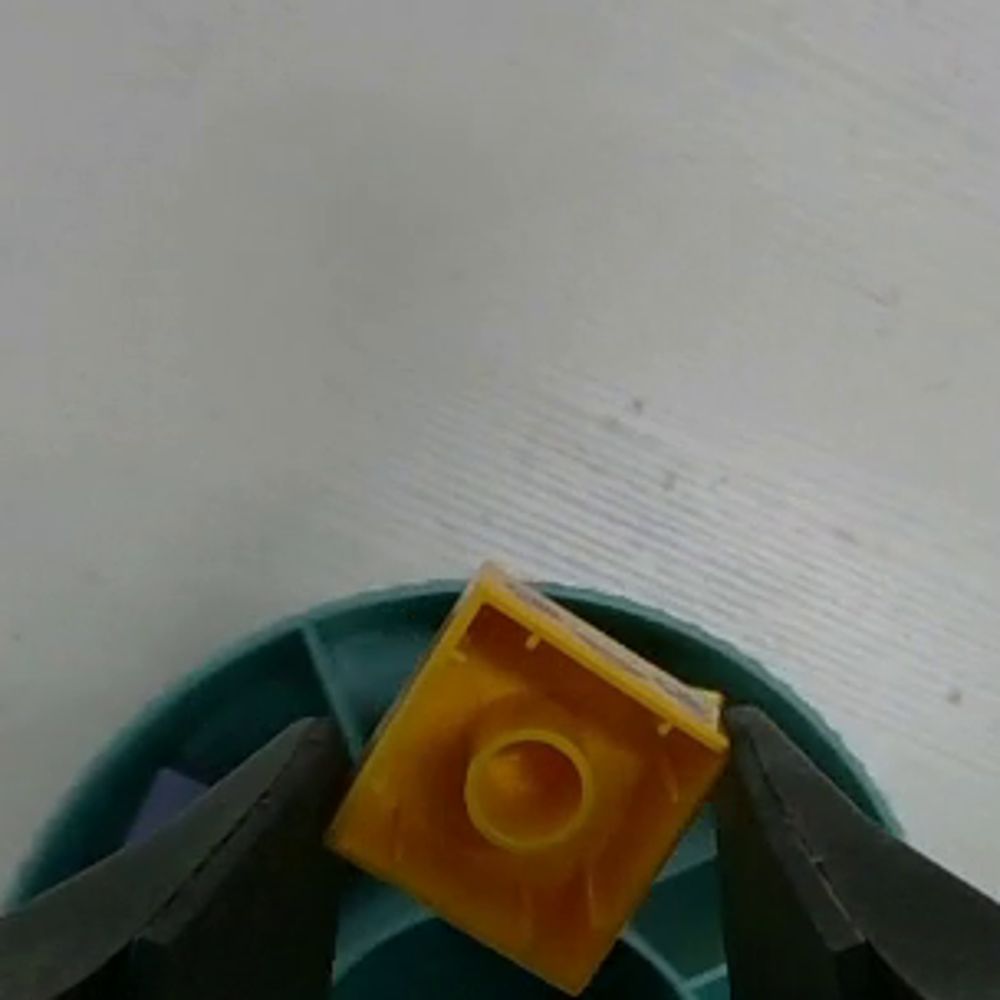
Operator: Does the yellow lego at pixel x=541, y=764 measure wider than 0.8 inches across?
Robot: Yes.
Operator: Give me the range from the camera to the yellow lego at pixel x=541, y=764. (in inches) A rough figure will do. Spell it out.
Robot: Six inches.
